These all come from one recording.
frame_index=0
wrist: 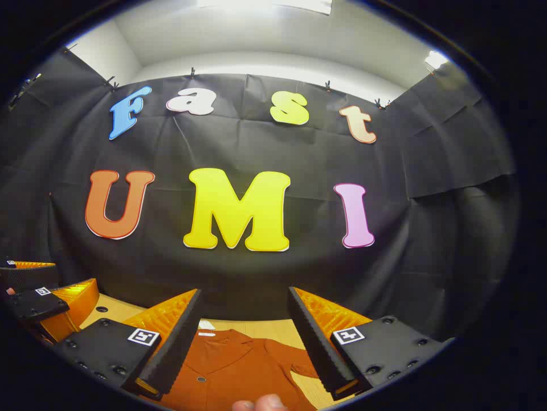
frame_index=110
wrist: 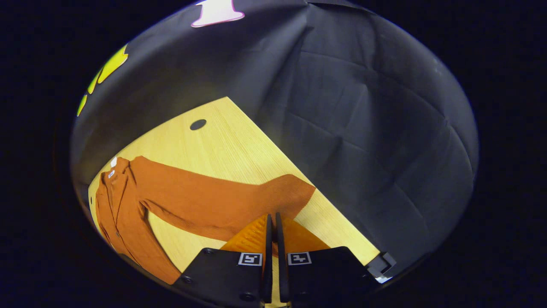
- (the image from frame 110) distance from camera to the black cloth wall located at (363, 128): 42.3 cm
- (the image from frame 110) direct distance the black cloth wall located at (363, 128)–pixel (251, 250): 52.8 cm
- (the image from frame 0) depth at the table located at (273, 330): 52.8 cm
